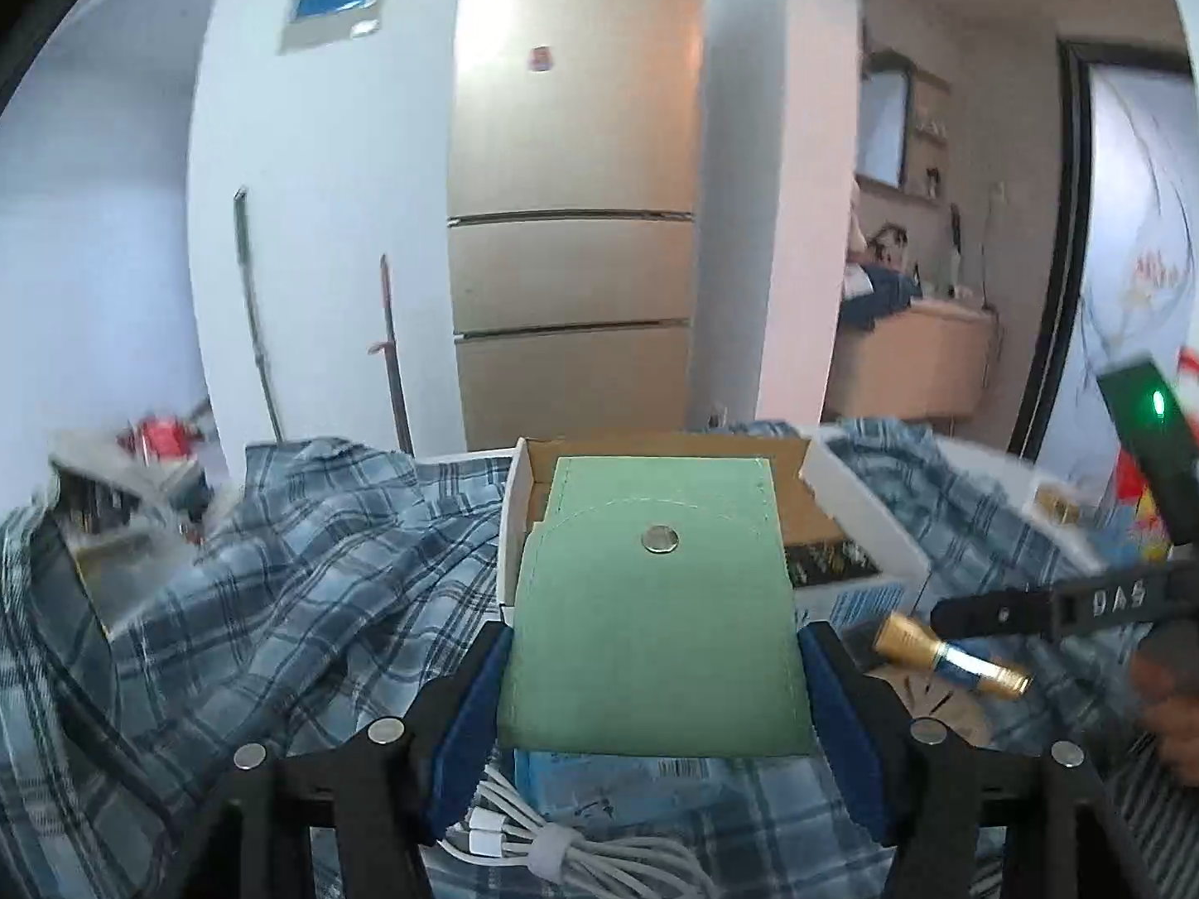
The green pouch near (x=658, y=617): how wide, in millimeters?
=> 69 millimeters.
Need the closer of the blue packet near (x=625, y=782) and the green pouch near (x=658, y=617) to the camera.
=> The green pouch.
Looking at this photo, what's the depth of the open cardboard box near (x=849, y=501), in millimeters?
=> 362 millimeters.
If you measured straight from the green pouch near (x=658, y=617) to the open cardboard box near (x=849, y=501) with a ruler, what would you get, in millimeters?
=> 284 millimeters.
